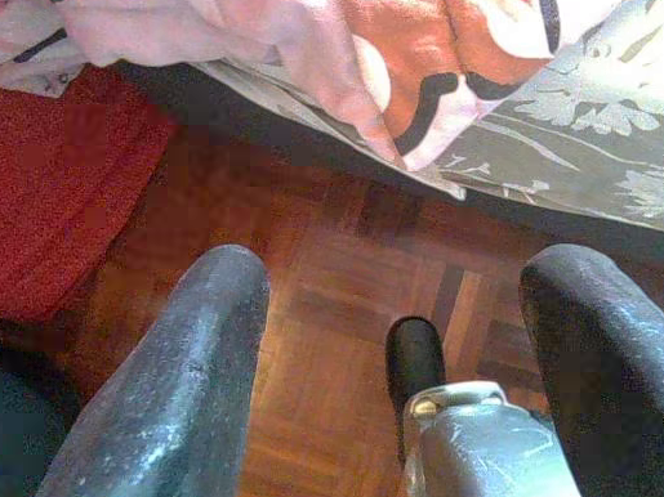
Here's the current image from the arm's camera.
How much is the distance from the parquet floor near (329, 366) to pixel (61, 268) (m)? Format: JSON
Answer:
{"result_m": 0.337}
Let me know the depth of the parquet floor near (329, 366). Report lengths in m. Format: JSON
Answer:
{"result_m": 0.669}
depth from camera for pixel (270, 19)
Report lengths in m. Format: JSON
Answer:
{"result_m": 0.261}
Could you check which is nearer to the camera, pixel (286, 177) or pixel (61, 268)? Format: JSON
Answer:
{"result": "pixel (61, 268)"}
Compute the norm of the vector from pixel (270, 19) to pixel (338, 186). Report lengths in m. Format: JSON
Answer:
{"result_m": 0.428}
